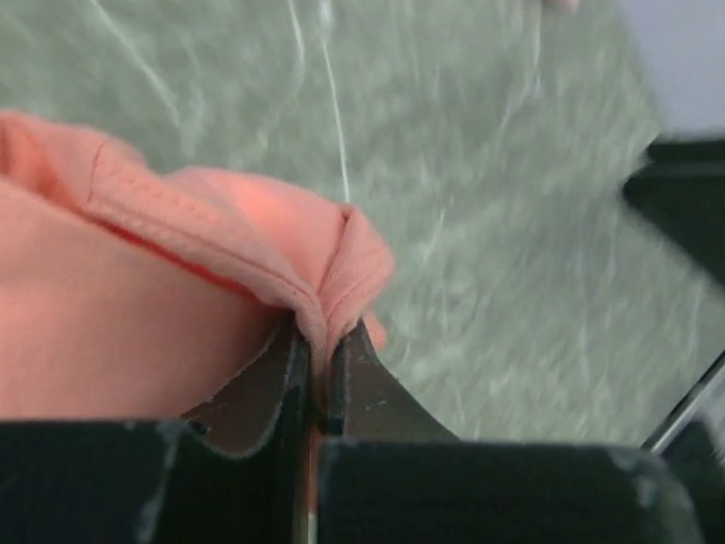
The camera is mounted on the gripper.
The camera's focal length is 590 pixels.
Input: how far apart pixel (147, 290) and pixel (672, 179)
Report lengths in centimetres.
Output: 16.7 centimetres.
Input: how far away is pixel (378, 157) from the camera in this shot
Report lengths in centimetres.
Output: 42.0 centimetres.
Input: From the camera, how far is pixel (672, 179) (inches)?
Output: 7.7 inches.
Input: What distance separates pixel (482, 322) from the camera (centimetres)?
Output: 44.9 centimetres.
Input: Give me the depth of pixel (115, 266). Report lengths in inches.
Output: 5.4 inches.
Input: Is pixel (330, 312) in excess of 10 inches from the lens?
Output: No.
